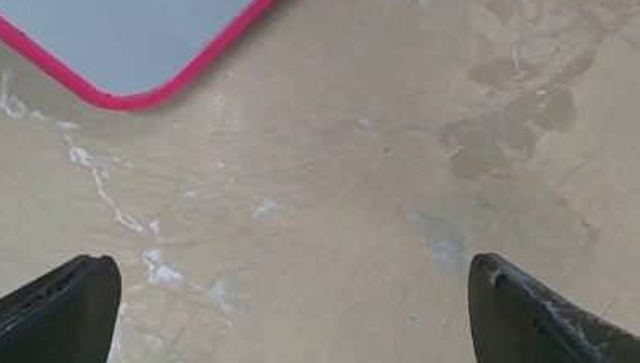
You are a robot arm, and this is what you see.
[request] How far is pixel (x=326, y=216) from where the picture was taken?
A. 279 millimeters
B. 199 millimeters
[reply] A. 279 millimeters
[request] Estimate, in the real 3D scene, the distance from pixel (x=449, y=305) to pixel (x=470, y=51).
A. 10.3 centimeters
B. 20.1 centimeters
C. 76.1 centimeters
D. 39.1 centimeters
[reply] A. 10.3 centimeters
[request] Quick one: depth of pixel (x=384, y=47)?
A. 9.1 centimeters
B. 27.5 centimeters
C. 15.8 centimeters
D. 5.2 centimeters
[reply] B. 27.5 centimeters
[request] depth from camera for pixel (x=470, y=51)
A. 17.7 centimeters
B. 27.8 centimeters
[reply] B. 27.8 centimeters
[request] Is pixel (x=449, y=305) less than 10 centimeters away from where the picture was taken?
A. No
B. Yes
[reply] A. No
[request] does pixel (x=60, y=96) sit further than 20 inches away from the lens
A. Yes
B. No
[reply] B. No
